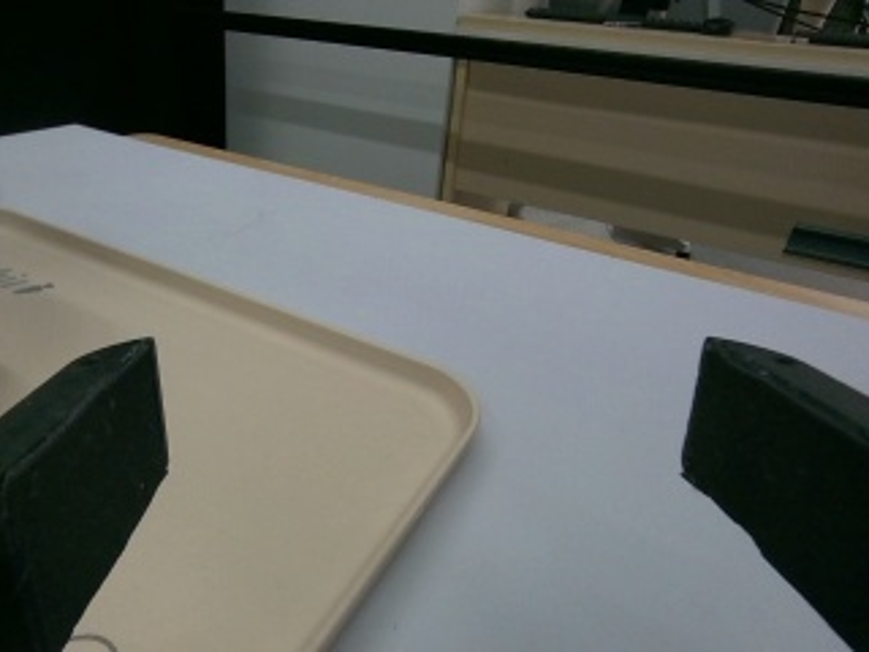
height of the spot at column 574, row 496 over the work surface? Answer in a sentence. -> It's 0.000 m up.
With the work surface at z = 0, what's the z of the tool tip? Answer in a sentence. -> I'd estimate 0.094 m.
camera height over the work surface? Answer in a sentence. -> The camera is at 0.154 m.
